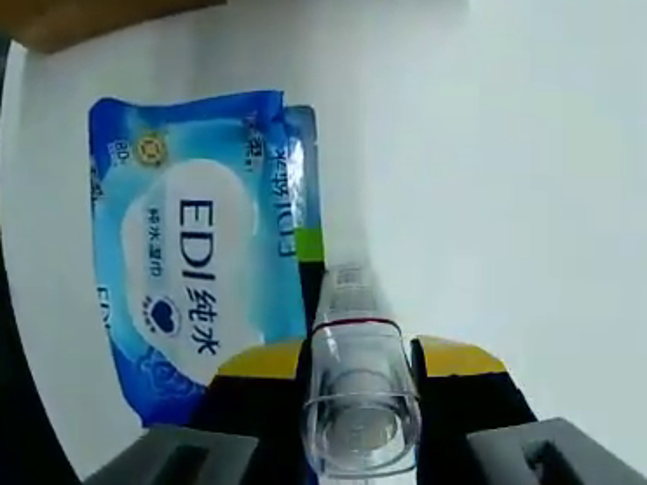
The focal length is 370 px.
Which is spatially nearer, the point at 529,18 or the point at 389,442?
the point at 389,442

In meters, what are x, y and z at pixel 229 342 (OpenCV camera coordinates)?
(-0.044, 0.048, 0.165)

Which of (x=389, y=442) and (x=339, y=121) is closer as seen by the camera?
(x=389, y=442)

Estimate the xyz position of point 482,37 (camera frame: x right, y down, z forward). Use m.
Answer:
(0.089, -0.114, 0.169)

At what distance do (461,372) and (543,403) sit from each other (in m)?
0.179

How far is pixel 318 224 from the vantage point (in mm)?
193

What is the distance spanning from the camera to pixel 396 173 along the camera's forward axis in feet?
0.611

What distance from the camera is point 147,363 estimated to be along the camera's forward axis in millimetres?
176

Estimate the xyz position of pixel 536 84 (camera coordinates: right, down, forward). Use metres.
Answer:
(0.122, -0.087, 0.170)

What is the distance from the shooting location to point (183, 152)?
0.158 m

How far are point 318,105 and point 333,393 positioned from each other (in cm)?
14.9

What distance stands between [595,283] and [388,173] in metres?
0.152

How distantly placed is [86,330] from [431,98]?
0.911 ft

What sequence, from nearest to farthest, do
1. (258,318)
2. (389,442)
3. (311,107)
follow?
(389,442) → (258,318) → (311,107)

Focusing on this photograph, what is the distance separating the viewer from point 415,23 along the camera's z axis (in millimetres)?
172

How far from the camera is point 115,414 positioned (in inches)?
9.25

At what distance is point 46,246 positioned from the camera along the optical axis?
218 mm

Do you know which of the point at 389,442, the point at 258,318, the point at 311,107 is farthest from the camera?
the point at 311,107

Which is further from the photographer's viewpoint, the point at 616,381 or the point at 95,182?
the point at 616,381

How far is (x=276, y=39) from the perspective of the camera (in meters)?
0.181

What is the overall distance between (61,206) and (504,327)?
299 millimetres

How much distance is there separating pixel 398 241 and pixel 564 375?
15.1cm

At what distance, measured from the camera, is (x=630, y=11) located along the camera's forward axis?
15.0 cm
